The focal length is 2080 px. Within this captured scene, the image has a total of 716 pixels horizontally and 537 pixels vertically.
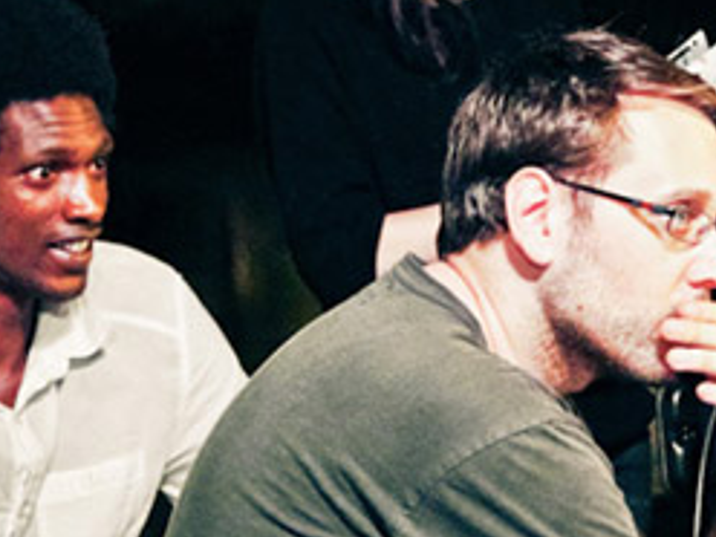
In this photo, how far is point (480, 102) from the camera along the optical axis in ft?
7.51

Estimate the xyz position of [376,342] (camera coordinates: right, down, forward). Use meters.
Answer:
(0.02, 0.07, 2.10)

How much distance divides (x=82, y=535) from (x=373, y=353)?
118 centimetres

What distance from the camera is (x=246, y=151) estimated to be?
27.4 feet

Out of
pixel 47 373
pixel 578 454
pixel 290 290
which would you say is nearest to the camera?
pixel 578 454

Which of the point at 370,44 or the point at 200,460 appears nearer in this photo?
the point at 200,460

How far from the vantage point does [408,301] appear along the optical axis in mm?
2170

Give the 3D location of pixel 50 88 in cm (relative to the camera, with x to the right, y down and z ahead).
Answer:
(-46, -27, 313)

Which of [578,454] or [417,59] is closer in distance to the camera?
[578,454]

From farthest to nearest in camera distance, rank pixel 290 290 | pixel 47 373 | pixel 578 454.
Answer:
1. pixel 290 290
2. pixel 47 373
3. pixel 578 454

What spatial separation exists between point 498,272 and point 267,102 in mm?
1094

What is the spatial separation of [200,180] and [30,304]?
5.00 meters

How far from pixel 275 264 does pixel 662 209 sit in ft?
22.2

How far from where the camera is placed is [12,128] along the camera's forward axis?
3091mm

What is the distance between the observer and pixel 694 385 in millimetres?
2429

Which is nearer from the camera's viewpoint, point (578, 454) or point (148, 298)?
point (578, 454)

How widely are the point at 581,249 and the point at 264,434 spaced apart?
38 centimetres

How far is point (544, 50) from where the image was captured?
89.4 inches

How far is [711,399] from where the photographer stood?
2162 mm

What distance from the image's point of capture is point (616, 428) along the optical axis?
3.10m

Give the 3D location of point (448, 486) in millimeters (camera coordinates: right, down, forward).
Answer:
(86, 206, 1980)

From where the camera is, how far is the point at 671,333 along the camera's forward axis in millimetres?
2129

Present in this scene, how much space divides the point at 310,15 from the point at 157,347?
1.84 feet
